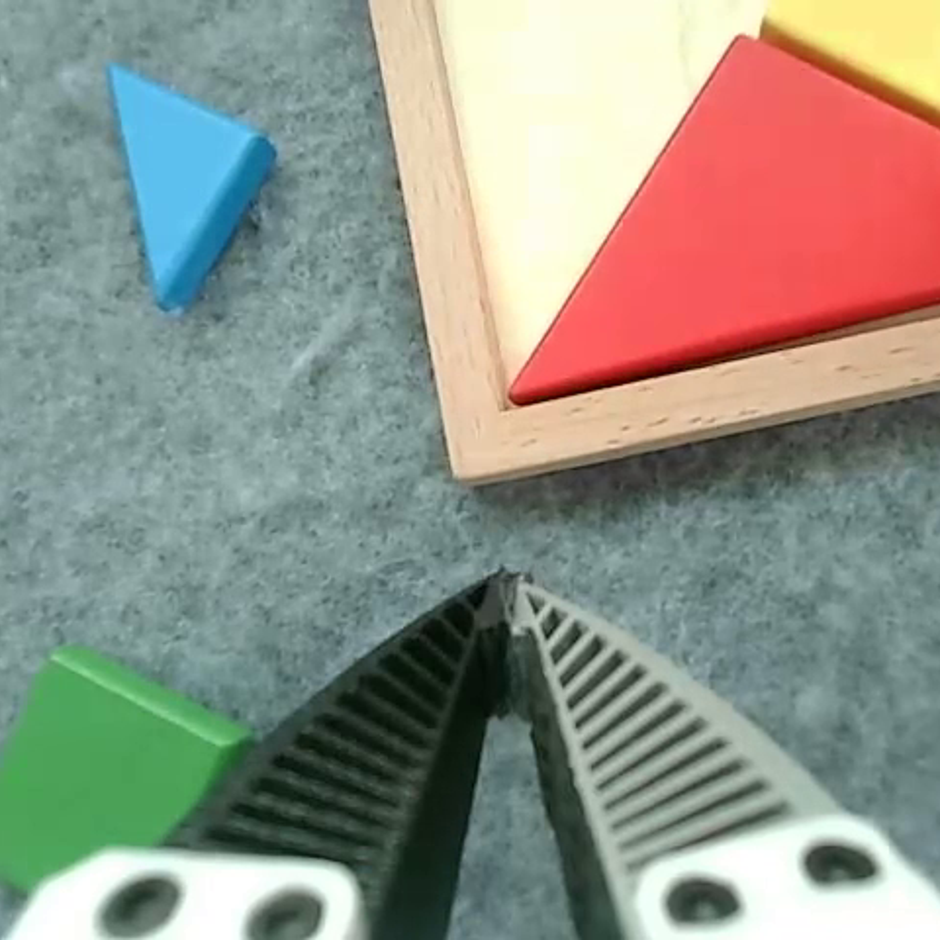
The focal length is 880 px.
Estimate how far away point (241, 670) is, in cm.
14.4
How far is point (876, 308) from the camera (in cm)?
12.9
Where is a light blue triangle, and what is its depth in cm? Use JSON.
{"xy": [183, 179], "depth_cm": 15.0}
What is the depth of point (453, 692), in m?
0.104
